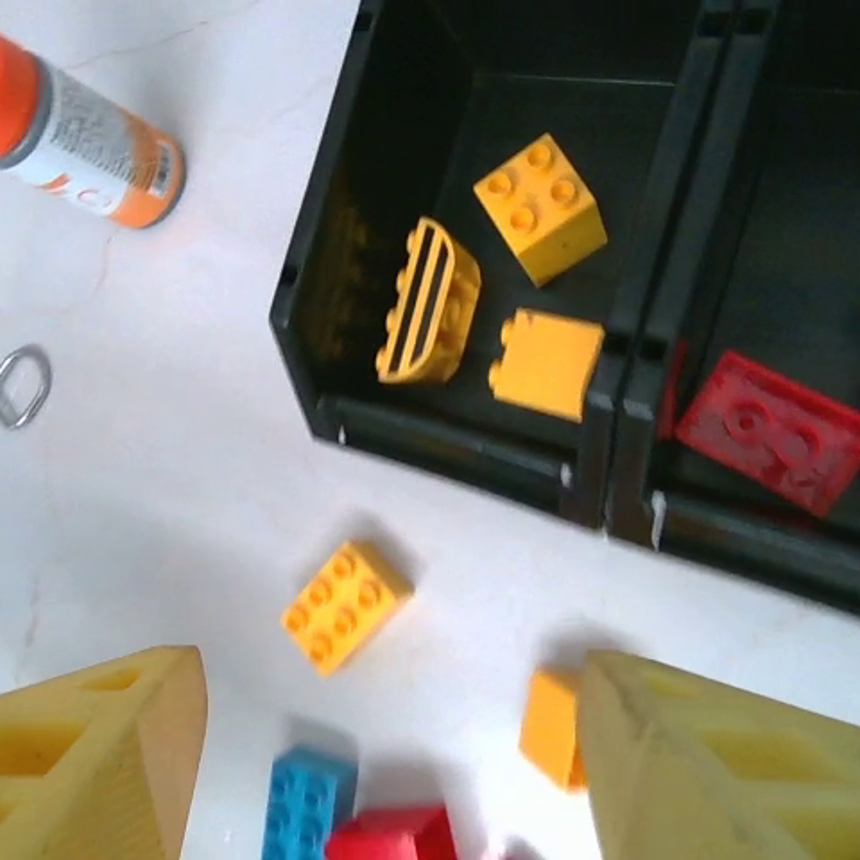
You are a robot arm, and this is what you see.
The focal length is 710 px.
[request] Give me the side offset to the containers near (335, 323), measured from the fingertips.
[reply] left: 21 mm
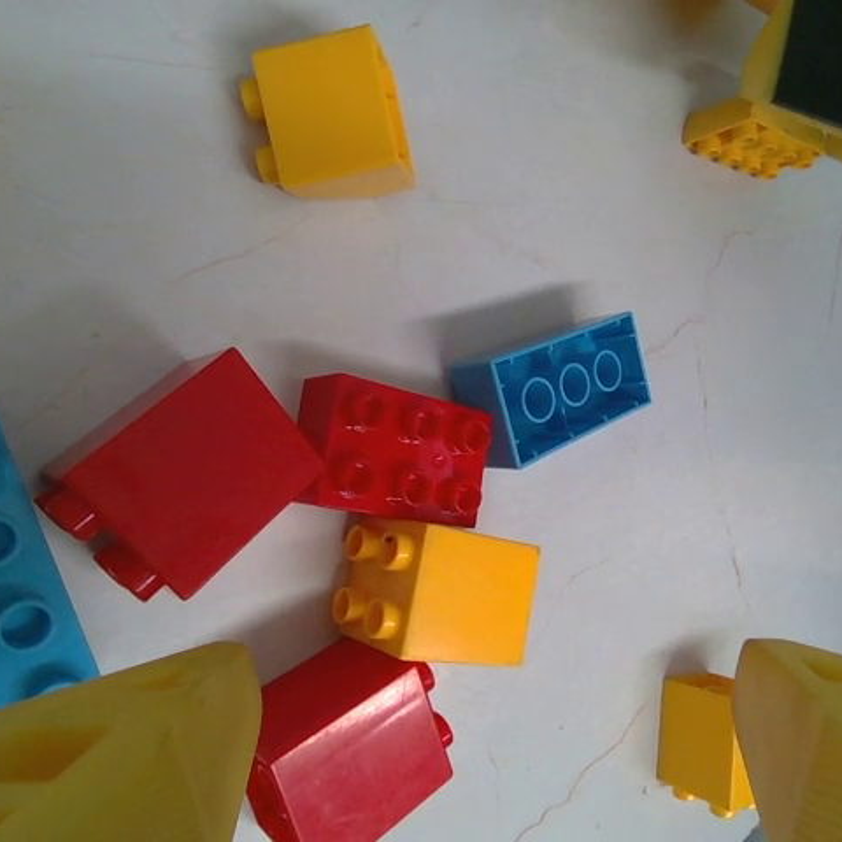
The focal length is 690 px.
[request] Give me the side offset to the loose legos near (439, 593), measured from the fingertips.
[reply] left: 12 mm
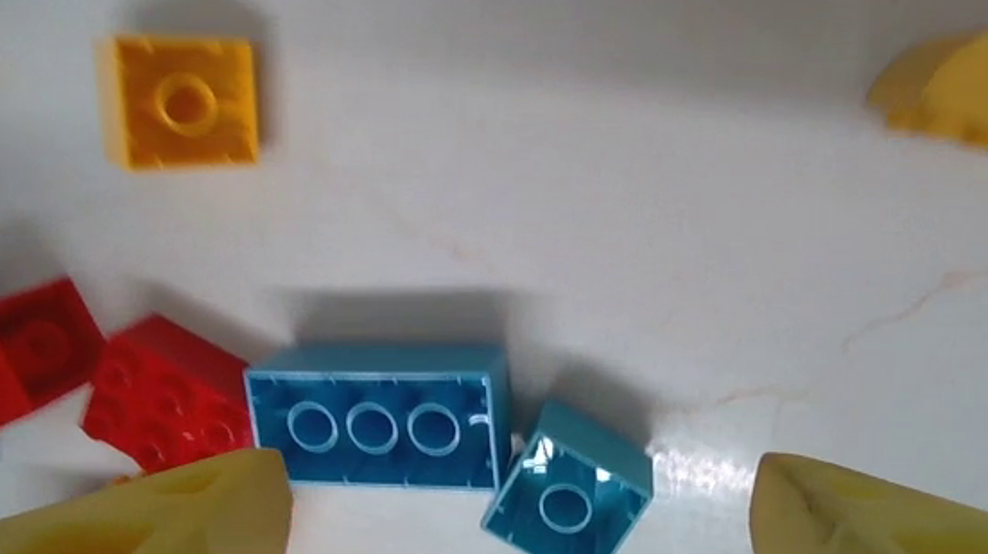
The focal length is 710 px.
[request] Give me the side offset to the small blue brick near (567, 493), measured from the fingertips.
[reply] right: 12 mm
